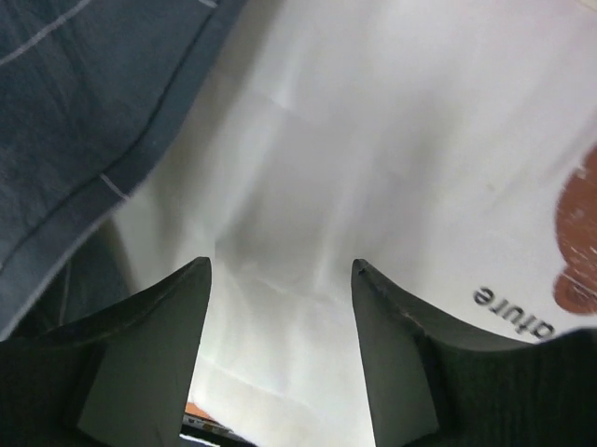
Prompt: Please give distance of the pillow located at (x=373, y=140) from the pillowcase located at (x=84, y=112). Report lengths in m.
Response: 0.103 m

Prompt: Camera-to-pillow located at (x=373, y=140) range? Report lengths in m.
Response: 0.136 m

Prompt: Range to pixel (x=218, y=55)? Report lengths in m.
Response: 0.124 m

Prompt: Tell me which of pixel (x=202, y=33) and pixel (x=348, y=223) sits nearer to the lens.
Response: Pixel (x=202, y=33)

Prompt: Looking at this photo, what's the depth of the pillowcase located at (x=84, y=112)? Report lengths in m.
Response: 0.124 m

Prompt: Pixel (x=339, y=192) — depth? Report lengths in m.
Response: 0.146 m

Prompt: What depth would a depth sensor at the camera report for pixel (x=275, y=253)? Report lengths in m.
Response: 0.162 m

